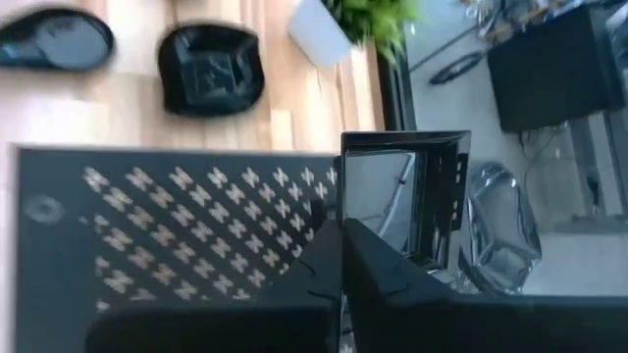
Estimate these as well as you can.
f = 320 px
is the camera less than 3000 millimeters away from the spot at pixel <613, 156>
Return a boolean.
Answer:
true
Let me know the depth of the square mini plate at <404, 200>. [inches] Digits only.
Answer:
5.5
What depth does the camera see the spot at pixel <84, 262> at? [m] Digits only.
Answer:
0.116
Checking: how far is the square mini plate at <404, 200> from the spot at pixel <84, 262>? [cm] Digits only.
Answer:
12.9
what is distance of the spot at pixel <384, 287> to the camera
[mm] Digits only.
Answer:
63
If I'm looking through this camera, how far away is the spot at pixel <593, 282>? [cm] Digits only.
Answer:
251.6
